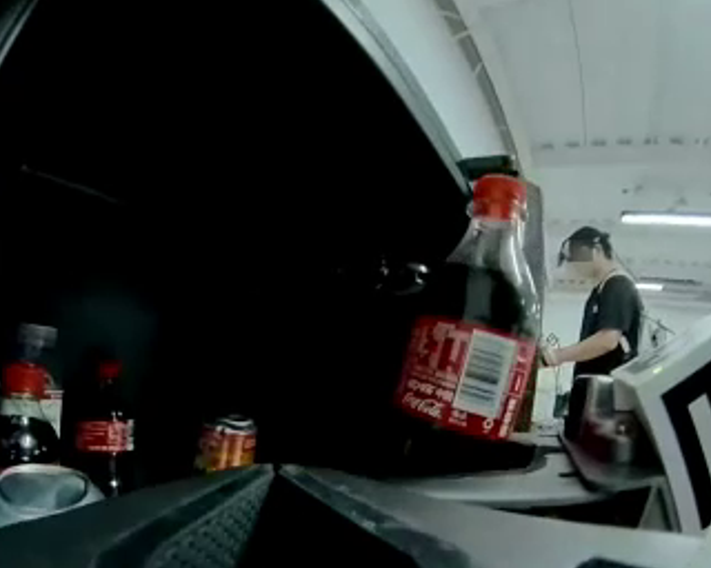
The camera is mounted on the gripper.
Can you tell how far the can at pixel 225,444 is from the camera? (Unit: inches) Use a full sentence.
Answer: Looking through the camera, the can at pixel 225,444 is about 11.5 in away.
Can you tell how far the surface at 34,347 is from the camera? (Unit: inches) Use a full sentence.
Answer: Looking through the camera, the surface at 34,347 is about 7.9 in away.
Can you tell how far the held bottle at pixel 478,331 is from the camera? (Unit: inches) Use a full sentence.
Answer: Looking through the camera, the held bottle at pixel 478,331 is about 5.4 in away.
Can you tell how far the surface at 536,129 is from the camera? (Unit: inches) Use a full sentence.
Answer: Looking through the camera, the surface at 536,129 is about 106.8 in away.
Can you tell how far the surface at 389,52 is from the camera? (Unit: inches) Use a full sentence.
Answer: Looking through the camera, the surface at 389,52 is about 6.6 in away.
Can you tell how far the surface at 494,92 is from the camera? (Unit: inches) Use a full sentence.
Answer: Looking through the camera, the surface at 494,92 is about 86.9 in away.
Find which of the surface at 492,78 and the surface at 96,351 lies farther from the camera. Use a full sentence.
Answer: Of the surface at 492,78 and the surface at 96,351, the one with the larger depth is the surface at 492,78.
Along the viewing direction, how far away is the surface at 425,118? (Unit: inches) Use a full sentence.
Answer: In camera coordinates, the surface at 425,118 has a depth of 8.3 in.
